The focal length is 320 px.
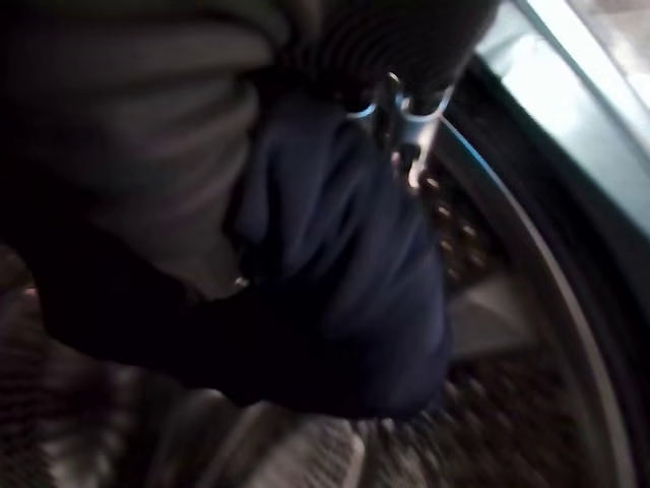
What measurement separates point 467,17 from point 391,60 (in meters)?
0.017

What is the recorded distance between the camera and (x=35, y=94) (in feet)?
0.194

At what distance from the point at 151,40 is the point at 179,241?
0.141 ft

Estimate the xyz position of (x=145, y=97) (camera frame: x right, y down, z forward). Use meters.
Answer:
(-0.032, -0.032, 0.063)

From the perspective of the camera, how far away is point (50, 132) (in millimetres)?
67

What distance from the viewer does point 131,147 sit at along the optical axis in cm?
6.9

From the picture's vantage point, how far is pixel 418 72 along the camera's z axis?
0.080 meters

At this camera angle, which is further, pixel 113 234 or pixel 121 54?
pixel 113 234

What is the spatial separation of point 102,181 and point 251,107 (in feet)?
0.127

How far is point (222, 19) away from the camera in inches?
2.40

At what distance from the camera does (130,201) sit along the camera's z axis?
0.070 meters

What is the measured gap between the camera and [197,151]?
0.220ft

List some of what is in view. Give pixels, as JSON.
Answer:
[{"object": "blue garment", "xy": [345, 264]}]

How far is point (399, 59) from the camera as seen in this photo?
74 millimetres

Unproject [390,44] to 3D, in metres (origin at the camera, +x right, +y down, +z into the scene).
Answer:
(0.017, -0.046, 0.069)
